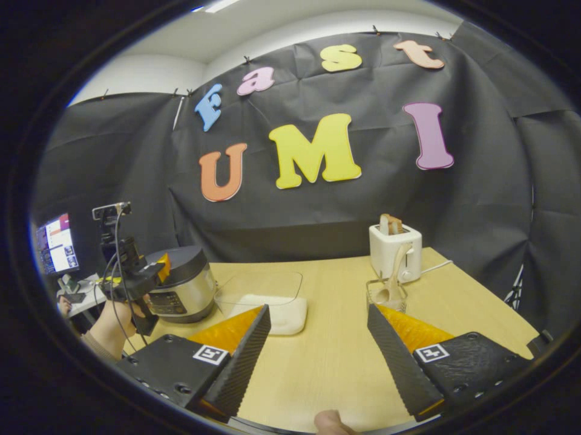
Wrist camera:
Estimate how far pixel 338,369 lies from pixel 403,197 in the physical scene. Tell me briefly.

roughly 64.6 cm

distance camera pixel 308,306
Answer in a sentence.

It's about 48.0 cm away.

What's nearer the camera in this picture, pixel 382,273 or pixel 167,180? Answer in a sentence.

Pixel 382,273 is the nearer one.

